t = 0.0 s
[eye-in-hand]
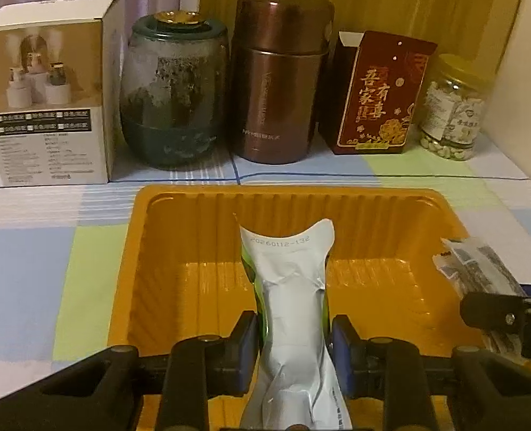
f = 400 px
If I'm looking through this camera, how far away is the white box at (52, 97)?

0.338 metres.

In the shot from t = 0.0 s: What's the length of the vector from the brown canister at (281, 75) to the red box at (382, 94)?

0.136 metres.

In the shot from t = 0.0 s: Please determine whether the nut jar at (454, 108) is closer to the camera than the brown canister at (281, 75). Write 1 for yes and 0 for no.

0

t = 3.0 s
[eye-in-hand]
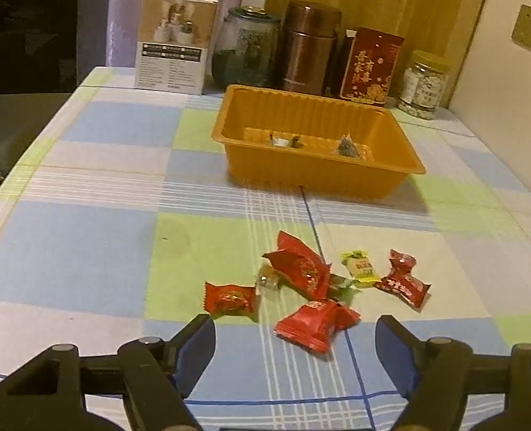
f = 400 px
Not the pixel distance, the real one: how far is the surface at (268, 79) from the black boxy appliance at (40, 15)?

0.576 metres.

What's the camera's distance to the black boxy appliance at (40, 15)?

0.743 metres.

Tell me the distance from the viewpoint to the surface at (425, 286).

0.379 metres.

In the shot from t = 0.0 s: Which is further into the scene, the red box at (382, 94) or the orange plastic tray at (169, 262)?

The red box.

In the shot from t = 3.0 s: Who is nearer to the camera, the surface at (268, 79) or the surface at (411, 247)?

The surface at (411, 247).

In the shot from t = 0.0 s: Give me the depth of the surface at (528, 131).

0.541 metres.

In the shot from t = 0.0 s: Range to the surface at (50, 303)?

0.286 metres.

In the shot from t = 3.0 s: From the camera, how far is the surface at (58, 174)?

0.459 metres.

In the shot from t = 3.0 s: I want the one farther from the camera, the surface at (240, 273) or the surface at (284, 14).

The surface at (284, 14).

